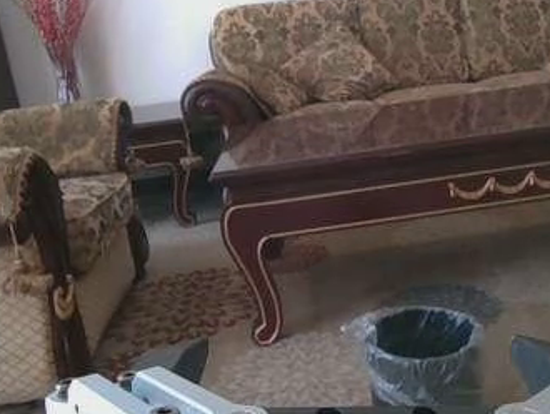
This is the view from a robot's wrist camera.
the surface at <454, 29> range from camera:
333 centimeters.
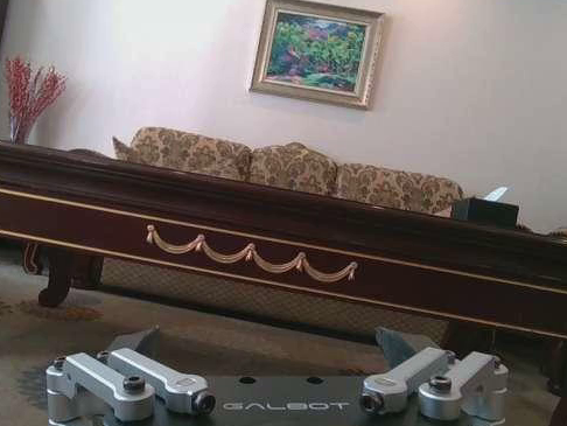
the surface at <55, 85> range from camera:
304 centimeters.
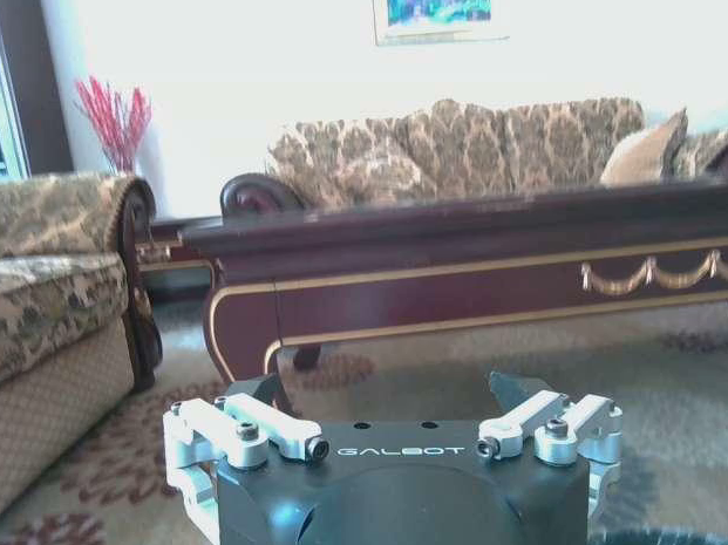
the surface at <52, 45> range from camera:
255 centimeters.
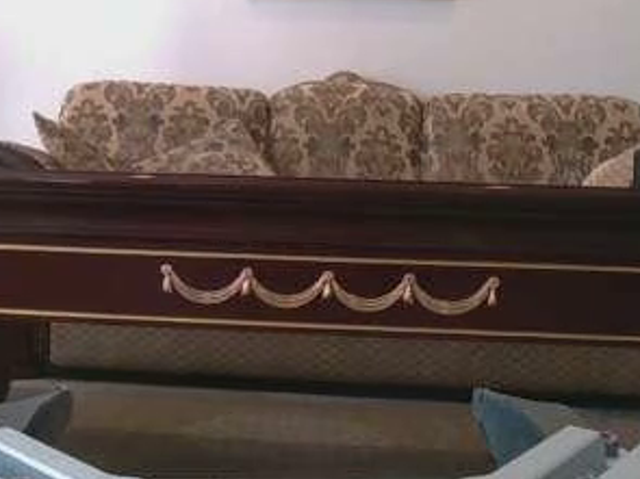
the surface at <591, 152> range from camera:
291 centimeters.
